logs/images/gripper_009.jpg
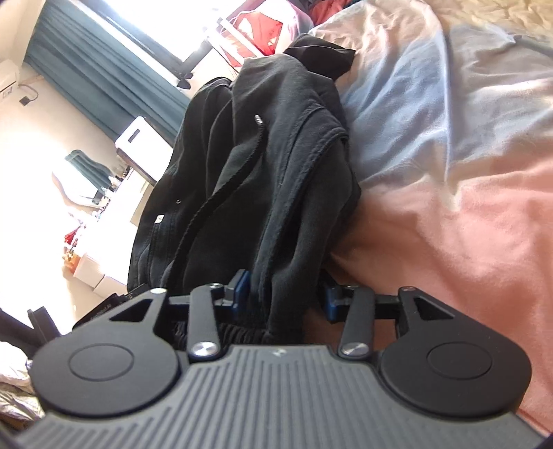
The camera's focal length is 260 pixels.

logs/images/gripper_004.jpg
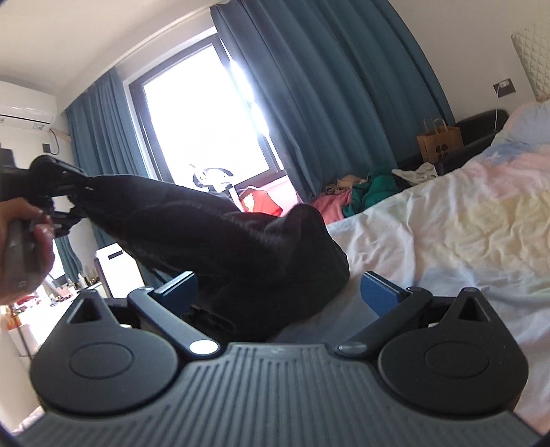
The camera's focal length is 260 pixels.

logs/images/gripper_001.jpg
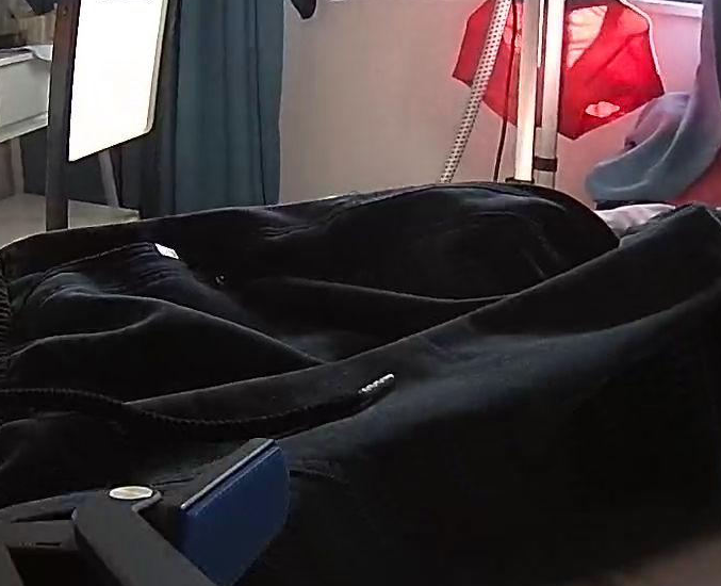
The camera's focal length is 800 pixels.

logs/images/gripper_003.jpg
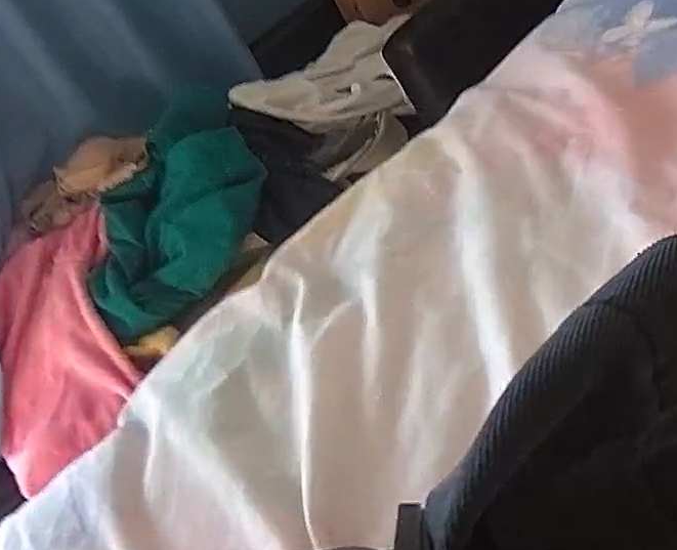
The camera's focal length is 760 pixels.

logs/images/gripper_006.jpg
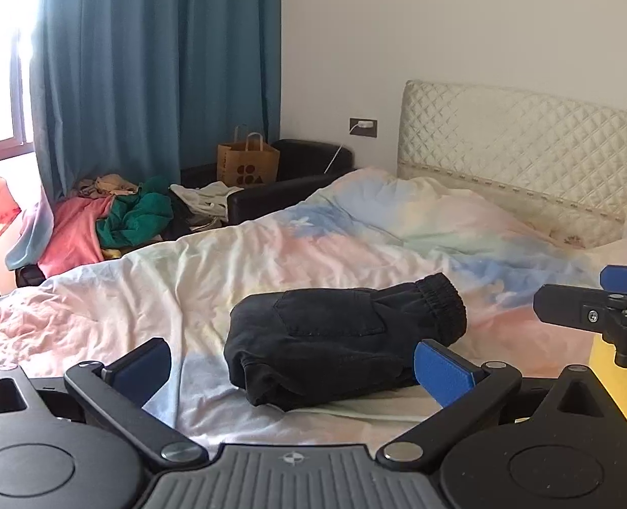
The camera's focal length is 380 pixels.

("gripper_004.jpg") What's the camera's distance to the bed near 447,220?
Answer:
Its depth is about 18.7 in.
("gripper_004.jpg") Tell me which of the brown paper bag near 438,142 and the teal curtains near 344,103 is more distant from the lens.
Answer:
The teal curtains lies farther out.
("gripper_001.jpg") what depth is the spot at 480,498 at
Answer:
Roughly 13.7 in.
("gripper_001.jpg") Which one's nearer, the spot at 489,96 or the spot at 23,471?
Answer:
Looks like the spot at 23,471.
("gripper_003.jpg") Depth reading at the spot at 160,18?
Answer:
Around 56.9 in.
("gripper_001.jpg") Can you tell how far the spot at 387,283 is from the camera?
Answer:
Approximately 22.0 in.
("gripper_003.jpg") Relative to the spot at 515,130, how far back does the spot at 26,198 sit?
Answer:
That's about 30.9 in.
